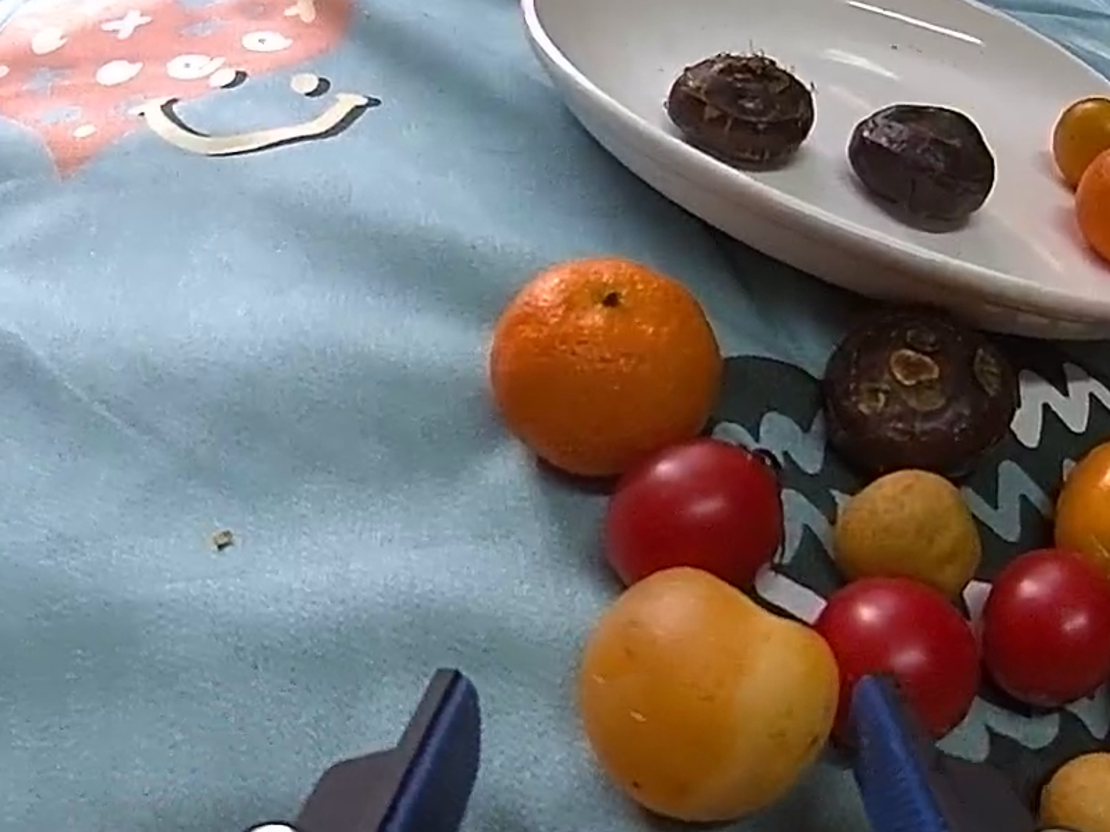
Q1. Would light from a torch held at the large yellow-orange fruit located at (705, 740) have to travel right or left across the picture to reach the brown fruit located at (919, 394)?
A1. right

Q2. If the brown fruit located at (919, 394) slid steadily leftward across the picture while the large yellow-orange fruit located at (705, 740) stayed put, would their side-to-side gap shrink at first?
A2. yes

